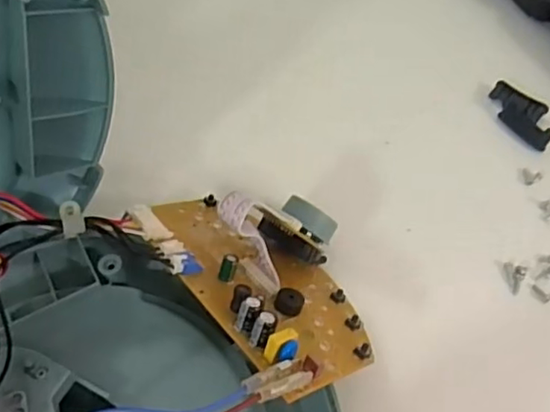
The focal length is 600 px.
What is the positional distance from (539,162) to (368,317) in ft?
0.541

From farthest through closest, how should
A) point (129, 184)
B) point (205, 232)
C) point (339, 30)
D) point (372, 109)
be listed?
point (339, 30) > point (372, 109) > point (129, 184) > point (205, 232)

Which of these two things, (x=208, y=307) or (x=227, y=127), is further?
(x=227, y=127)

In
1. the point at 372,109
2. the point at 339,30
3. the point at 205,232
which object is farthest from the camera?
the point at 339,30

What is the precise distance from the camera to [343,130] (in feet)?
1.337

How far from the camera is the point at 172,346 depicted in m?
0.305

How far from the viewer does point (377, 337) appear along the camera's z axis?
32.4cm

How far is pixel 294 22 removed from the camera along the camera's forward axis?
473 mm

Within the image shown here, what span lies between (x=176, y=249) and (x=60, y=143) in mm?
85

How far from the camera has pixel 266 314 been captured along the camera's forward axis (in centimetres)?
26.9

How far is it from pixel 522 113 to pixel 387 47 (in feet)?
0.368

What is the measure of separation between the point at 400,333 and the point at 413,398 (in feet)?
0.113

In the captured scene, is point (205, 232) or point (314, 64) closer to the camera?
point (205, 232)

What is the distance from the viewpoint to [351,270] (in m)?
0.345

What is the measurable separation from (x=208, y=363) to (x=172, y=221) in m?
0.081

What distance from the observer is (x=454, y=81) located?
42.9 centimetres

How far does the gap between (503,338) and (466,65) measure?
208mm

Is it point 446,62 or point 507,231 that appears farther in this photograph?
point 446,62

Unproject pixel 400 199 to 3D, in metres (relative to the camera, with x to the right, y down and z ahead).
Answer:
(0.080, -0.004, 0.377)

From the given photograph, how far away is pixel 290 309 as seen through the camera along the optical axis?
29.4cm

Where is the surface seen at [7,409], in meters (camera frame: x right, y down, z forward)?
(-0.115, 0.088, 0.267)

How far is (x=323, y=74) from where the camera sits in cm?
43.6

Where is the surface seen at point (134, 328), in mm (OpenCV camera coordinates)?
(-70, 62, 308)
